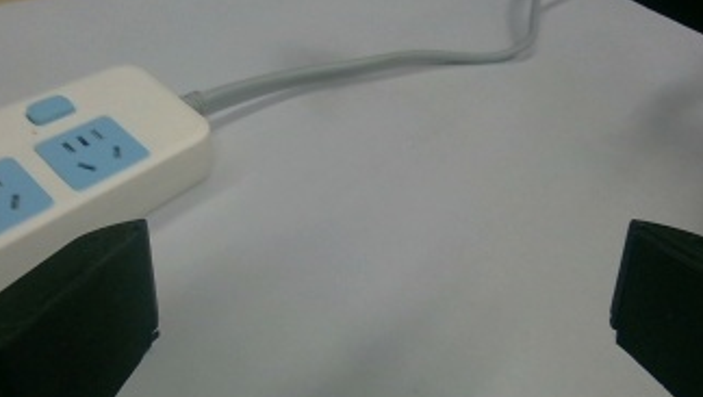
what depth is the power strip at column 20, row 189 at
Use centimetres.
17 cm
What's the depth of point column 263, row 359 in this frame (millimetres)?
181 mm
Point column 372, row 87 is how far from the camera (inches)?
12 in
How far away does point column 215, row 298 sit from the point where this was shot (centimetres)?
19 cm
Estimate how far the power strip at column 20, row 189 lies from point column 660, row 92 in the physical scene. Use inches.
17 in
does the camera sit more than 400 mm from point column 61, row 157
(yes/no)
No
